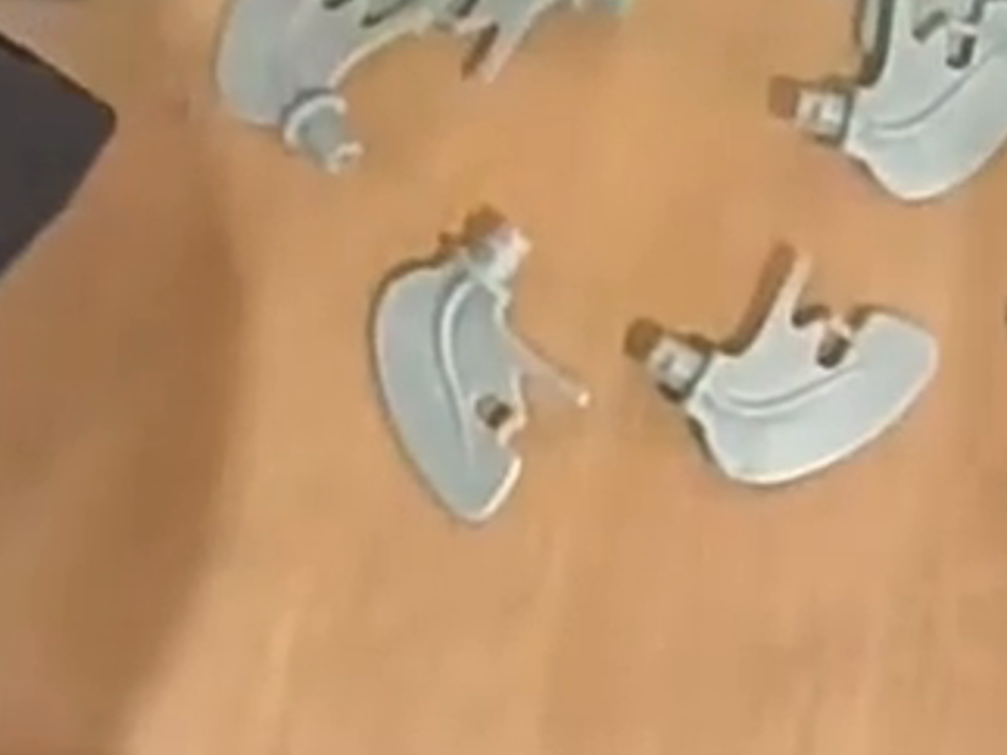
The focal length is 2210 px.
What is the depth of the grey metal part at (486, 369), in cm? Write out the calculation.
Endpoints: (410, 263), (505, 505)
Physical size ~ 4.6 cm
Size in the image = sqrt((505 - 410)**2 + (505 - 263)**2) = 260 px
Distance = focal length * physical size / size in the image = 2210 * 4.6 / 260 = 39.1 cm
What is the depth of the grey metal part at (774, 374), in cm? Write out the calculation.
Endpoints: (703, 451), (927, 330)
Physical size ~ 4.5 cm
Size in the image = sqrt((927 - 703)**2 + (451 - 330)**2) = 255 px
Distance = focal length * physical size / size in the image = 2210 * 4.5 / 255 = 39.0 cm
